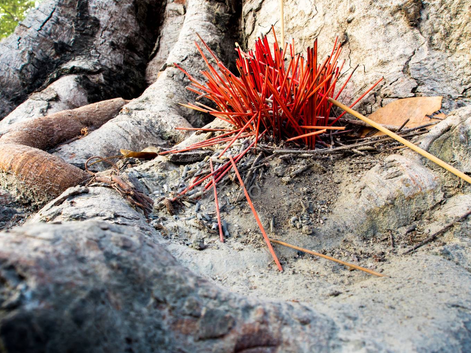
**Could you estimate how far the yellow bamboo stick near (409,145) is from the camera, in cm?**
31.4

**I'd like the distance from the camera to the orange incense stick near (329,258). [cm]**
27.8

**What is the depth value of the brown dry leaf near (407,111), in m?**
0.380

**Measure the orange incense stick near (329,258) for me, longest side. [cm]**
8.4

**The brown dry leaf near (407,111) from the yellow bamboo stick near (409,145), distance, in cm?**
8.4

